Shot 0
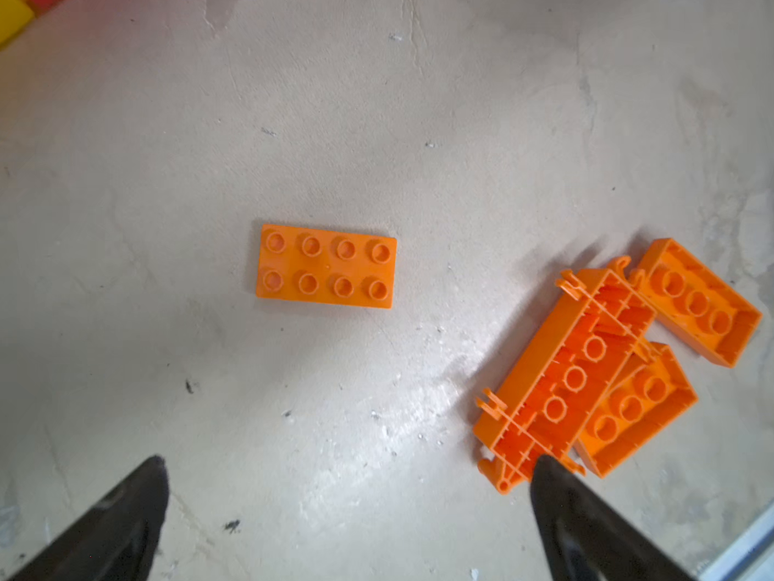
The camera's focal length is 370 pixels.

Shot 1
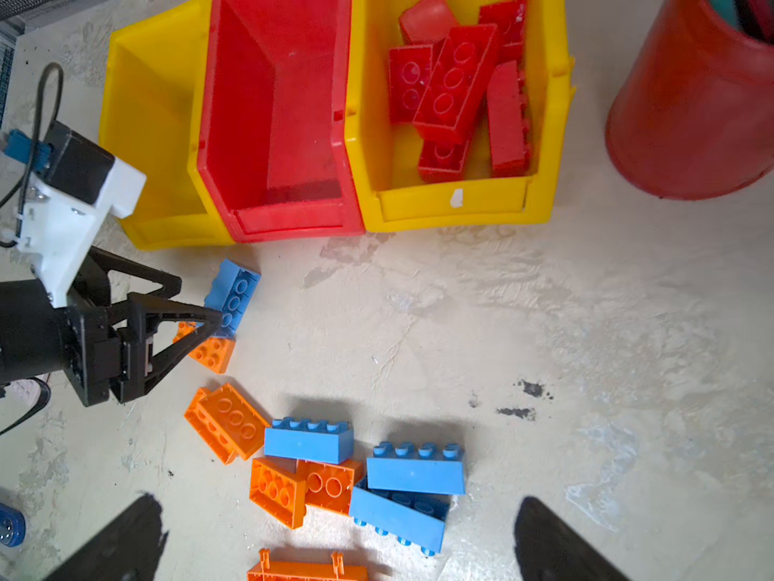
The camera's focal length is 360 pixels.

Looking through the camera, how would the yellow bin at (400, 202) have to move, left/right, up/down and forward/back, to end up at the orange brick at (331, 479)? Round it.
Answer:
2 in left, 7 in down, 1 in forward
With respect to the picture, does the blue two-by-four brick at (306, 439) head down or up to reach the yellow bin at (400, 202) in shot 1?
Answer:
up
